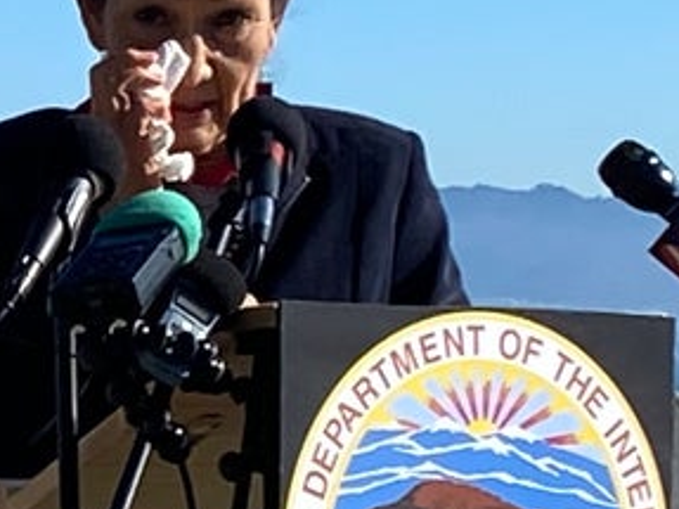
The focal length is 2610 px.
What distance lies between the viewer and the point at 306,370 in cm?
254

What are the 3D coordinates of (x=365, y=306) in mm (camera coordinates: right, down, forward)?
(26, 52, 2589)

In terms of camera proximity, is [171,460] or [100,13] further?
[100,13]

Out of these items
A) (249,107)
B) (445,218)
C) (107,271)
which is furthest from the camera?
(445,218)

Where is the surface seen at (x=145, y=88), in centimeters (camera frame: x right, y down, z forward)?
(-21, -18, 289)

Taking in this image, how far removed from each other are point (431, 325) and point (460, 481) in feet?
0.52

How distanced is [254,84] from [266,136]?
1.20ft

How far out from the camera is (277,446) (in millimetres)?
2543

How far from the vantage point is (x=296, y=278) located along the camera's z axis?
10.4ft

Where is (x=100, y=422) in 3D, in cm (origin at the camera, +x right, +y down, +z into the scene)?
(-26, 18, 281)

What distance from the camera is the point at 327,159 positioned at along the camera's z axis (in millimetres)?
3261

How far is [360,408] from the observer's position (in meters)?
2.56

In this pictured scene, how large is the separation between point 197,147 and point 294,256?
18cm

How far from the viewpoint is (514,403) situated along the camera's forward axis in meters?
2.62

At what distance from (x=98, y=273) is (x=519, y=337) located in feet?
1.50

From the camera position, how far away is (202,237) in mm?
2574

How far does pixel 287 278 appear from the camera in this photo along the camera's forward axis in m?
3.17

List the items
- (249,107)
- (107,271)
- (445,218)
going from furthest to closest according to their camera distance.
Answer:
(445,218), (249,107), (107,271)

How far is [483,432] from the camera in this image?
2.60 m

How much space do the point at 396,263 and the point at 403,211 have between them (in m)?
0.07

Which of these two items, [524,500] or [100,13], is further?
[100,13]

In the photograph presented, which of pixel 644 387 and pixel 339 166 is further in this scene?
pixel 339 166

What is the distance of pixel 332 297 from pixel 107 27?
17.8 inches
